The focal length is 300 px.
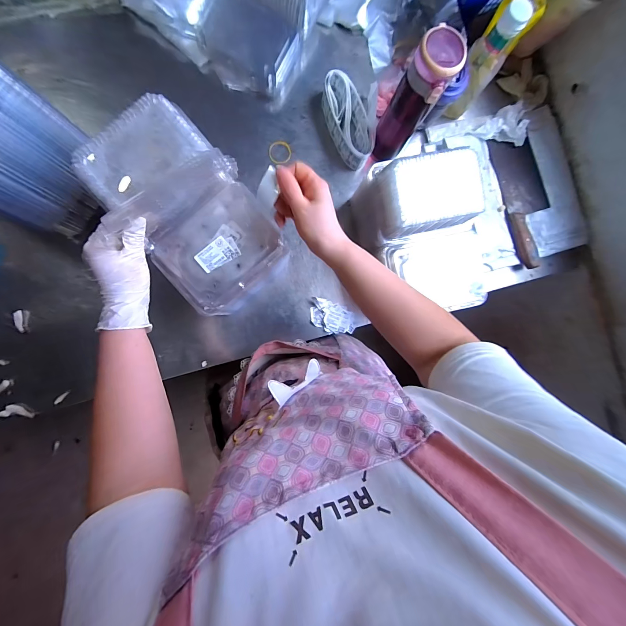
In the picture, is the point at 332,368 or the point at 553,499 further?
the point at 332,368

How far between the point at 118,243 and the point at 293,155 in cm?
39.9

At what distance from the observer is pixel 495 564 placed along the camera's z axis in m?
0.165

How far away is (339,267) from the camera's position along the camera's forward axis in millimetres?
374

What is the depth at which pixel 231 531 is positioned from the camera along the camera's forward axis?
8.00 inches

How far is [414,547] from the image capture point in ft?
0.600

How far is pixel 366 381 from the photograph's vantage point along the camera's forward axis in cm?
32.5

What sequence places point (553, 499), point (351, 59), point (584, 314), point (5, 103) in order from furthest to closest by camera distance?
point (584, 314) → point (351, 59) → point (5, 103) → point (553, 499)

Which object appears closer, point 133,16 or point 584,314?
point 133,16

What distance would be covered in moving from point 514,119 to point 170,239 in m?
0.705

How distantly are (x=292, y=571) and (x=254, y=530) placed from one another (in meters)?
0.036

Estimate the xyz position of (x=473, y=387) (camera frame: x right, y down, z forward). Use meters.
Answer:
(0.158, 0.073, 0.291)

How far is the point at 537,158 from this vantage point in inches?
25.32

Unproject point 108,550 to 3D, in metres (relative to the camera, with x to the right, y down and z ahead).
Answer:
(-0.163, 0.189, 0.235)

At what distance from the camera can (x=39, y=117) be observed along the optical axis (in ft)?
1.306

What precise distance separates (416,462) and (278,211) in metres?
0.312

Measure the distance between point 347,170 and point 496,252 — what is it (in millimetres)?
352

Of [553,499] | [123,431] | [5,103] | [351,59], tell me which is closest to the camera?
[553,499]

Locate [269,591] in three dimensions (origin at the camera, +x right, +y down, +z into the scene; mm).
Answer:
(-27, 171, 181)

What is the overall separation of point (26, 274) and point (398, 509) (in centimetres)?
69.8

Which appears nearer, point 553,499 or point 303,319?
point 553,499

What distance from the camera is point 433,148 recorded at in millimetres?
588

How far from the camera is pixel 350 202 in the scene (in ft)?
1.999
